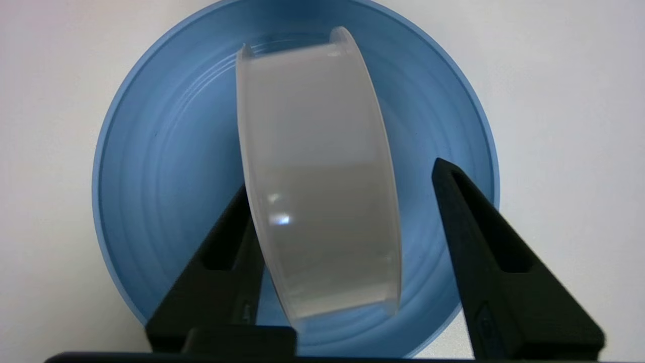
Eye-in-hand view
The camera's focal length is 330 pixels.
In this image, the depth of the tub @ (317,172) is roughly 9 centimeters.
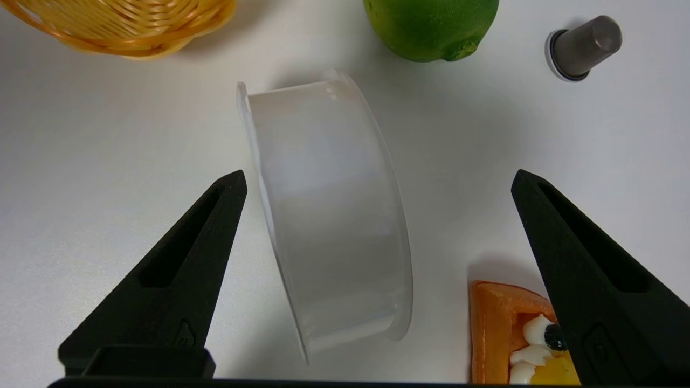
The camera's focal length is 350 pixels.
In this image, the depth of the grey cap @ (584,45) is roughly 21 centimeters.
